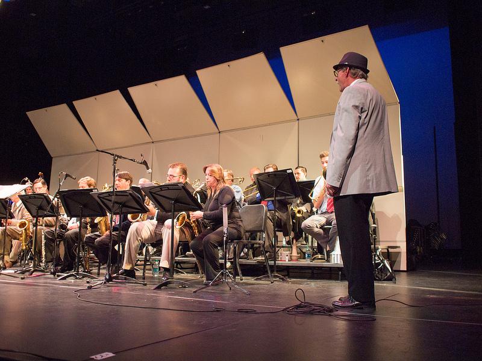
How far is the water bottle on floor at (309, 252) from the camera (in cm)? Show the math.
Opposite edges: (309, 246), (308, 261)
Physical size parallel to the image plane ≈ 24.1 cm
Size in the image = √((309 − 308)² + (261 − 246)²) = 15 px
Focal length ≈ 420 px
Distance = focal length × physical size / size in the image = 420 × 24.1 / 15 = 674.8 cm
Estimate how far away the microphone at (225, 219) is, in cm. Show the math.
Opposite edges: (225, 204), (225, 233)
Physical size parallel to the image plane ≈ 30.6 cm
Size in the image = 233 − 204 = 29 px
Distance = focal length × physical size / size in the image = 420 × 30.6 / 29 = 443.2 cm
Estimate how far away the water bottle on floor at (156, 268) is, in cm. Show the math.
Opposite edges: (155, 259), (155, 276)
Physical size parallel to the image plane ≈ 28.8 cm
Size in the image = 276 − 259 = 17 px
Distance = focal length × physical size / size in the image = 420 × 28.8 / 17 = 711.5 cm
